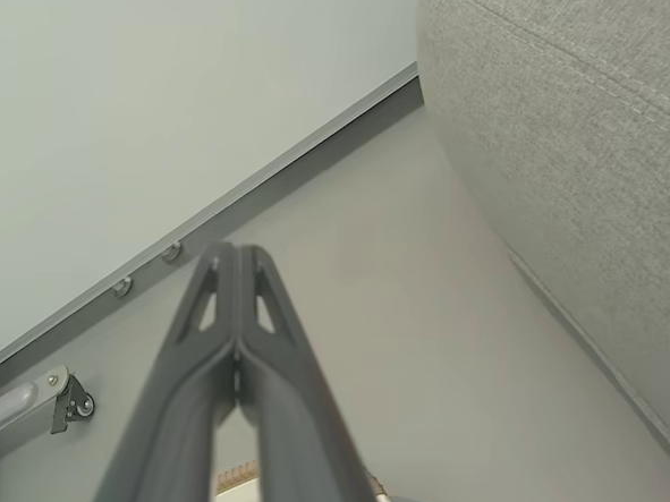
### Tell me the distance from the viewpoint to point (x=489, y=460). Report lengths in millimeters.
approx. 498 millimeters

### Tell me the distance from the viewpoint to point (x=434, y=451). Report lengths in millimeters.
approx. 521 millimeters

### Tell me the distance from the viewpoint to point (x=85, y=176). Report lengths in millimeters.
approx. 642 millimeters

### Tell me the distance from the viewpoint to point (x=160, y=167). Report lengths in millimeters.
approx. 670 millimeters

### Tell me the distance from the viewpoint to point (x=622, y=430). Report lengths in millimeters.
approx. 470 millimeters

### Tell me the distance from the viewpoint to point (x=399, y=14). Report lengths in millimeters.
approx. 642 millimeters

